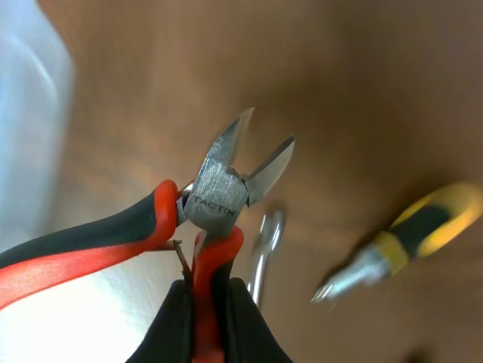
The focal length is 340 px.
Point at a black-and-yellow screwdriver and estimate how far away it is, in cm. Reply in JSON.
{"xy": [444, 212], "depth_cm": 21.6}
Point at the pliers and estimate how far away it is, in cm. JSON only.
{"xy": [68, 253], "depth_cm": 8.1}
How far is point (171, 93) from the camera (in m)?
0.234
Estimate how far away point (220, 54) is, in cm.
23.5
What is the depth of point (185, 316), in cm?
7.1
